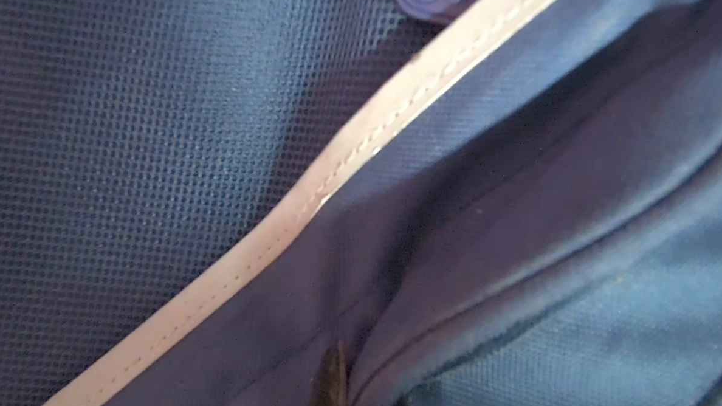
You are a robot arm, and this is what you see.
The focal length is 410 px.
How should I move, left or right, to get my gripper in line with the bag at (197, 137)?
Left, I think.
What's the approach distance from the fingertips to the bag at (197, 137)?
The bag at (197, 137) is 0.022 m ahead.
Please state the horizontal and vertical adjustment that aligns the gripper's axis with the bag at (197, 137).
The gripper should go 0.034 m to the left and 0.047 m up.
